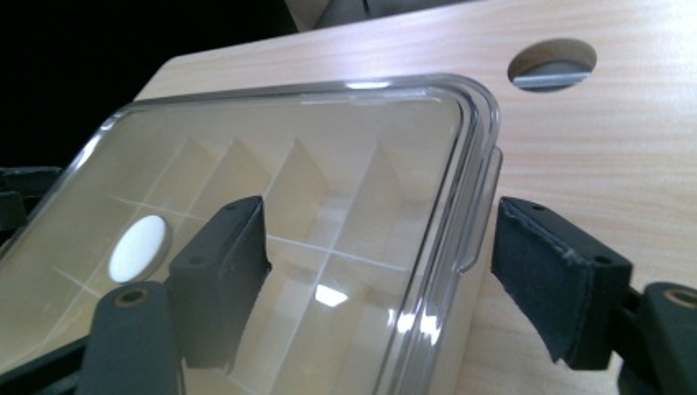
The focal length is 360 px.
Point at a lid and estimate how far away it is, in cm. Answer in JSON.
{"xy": [398, 130], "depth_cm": 17.0}
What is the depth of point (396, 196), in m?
0.205
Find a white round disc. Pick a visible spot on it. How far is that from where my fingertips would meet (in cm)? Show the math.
Where the fingertips would meet: at (376, 218), depth ≈ 11.2 cm
White round disc: at (138, 252), depth ≈ 16.5 cm
Forward = object depth − fingertip depth = 16.5 − 11.2 = 5.3 cm
Right of the fingertips ≈ -10.6 cm
Down from the fingertips ≈ 1.9 cm
Distance = √(forward² + right² + down²) = √(5.3² + (-10.6)² + 1.9²) = 12.0 cm
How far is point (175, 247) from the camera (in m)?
0.168
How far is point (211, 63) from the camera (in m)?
0.475
